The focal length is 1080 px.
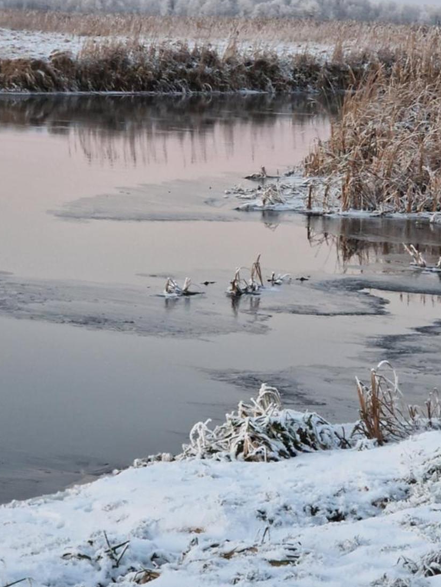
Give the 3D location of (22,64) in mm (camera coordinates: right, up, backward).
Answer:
(-5458, 6350, -30113)

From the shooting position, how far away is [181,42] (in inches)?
1378

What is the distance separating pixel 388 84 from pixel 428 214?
4015 millimetres

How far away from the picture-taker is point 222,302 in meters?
9.29

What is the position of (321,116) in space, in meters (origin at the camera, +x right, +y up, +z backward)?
(2.58, 4.54, -27.55)

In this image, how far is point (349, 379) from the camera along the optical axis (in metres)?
7.14

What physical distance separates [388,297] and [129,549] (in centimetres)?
591

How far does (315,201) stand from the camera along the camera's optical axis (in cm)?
1467

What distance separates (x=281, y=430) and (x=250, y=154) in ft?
49.1

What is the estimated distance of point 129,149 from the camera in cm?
1981

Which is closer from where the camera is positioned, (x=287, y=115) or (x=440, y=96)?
(x=440, y=96)

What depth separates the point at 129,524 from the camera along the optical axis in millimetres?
4449

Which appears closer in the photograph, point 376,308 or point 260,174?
point 376,308

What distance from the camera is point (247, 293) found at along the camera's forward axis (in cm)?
962

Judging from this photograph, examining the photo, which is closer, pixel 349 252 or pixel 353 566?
pixel 353 566

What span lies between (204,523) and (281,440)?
1.07 metres

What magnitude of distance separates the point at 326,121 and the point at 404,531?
2259cm

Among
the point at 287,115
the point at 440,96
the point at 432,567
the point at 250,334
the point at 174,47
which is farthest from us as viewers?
the point at 174,47

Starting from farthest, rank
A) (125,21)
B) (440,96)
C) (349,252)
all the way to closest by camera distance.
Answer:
(125,21) > (440,96) > (349,252)

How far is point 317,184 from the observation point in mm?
15422

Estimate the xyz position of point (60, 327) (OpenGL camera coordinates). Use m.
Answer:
(-1.22, -0.26, -8.35)

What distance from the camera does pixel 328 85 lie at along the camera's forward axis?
35.1 metres

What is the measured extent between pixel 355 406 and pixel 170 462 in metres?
1.79
